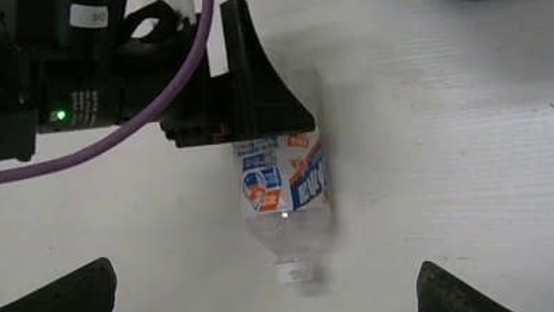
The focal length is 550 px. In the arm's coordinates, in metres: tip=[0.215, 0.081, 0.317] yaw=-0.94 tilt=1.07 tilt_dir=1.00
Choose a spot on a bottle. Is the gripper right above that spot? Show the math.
Bottle: pixel (285, 207)
Going straight down, the gripper lands at: (508, 258)
Offset right in the image ≈ -0.159 m
Offset up in the image ≈ 0.039 m
Image right, in the arm's axes = (cos(yaw), sin(yaw)) = (cos(-0.94), sin(-0.94)) = (0.590, -0.808)
Image up, in the arm's axes = (-sin(yaw), cos(yaw)) = (0.808, 0.590)
Move = offset right × image right + offset up × image up = -0.159 × (0.590, -0.808) + 0.039 × (0.808, 0.590) = (-0.062, 0.151) m
New position = tip + move = (0.215, 0.081) + (-0.062, 0.151) = (0.153, 0.232) m
Length of the move = √((-0.062)² + 0.151²) = 0.163 m
Lined up (within 0.02 m)? 0.163 ≥ 0.02, so no
